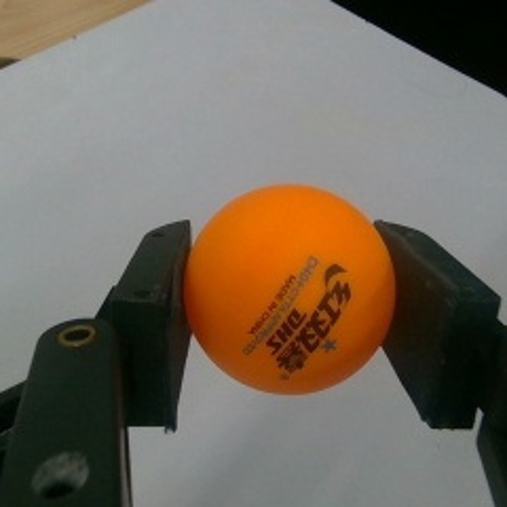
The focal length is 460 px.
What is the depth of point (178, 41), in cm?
31.9
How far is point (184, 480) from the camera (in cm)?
17.1
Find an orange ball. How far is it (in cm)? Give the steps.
Location: (288, 269)
Endpoints: (184, 289), (393, 289)
Span in pixels = 393 − 184 = 209 px
Actual span ≈ 4.1 cm
Depth = focal length × actual span ÷ span in pixels = 460 × 4.1 ÷ 209 = 9.0 cm
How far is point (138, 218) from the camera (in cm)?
23.2
